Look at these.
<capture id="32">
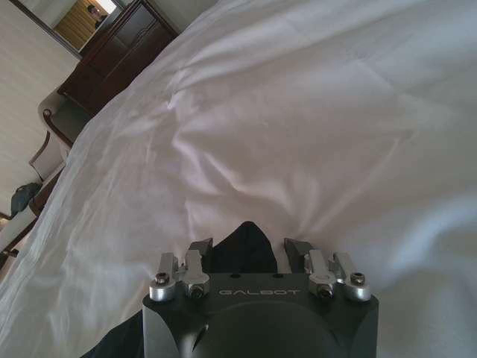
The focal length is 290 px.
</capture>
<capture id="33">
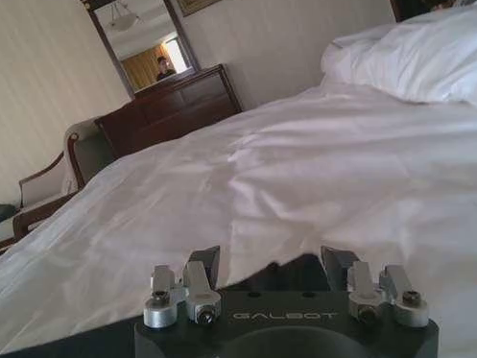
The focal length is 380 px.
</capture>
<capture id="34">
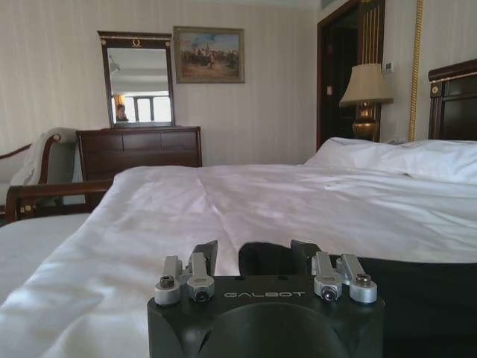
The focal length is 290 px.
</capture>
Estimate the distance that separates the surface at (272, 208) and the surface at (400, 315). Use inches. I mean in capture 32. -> Around 5.1 in.
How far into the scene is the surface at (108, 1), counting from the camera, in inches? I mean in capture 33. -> Around 128.0 in.
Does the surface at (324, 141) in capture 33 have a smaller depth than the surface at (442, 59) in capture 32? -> No.
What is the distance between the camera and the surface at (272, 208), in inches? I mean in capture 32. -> Around 9.7 in.
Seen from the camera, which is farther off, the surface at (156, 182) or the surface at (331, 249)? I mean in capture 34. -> The surface at (156, 182).
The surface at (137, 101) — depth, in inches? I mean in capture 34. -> Around 126.3 in.
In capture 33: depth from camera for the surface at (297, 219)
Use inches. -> Around 18.2 in.
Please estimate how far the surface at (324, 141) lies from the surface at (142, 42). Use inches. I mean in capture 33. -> Around 121.9 in.
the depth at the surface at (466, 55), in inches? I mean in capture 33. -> Around 19.1 in.
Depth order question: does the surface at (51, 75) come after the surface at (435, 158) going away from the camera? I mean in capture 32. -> Yes.
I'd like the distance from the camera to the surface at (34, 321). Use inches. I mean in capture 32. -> Around 17.0 in.
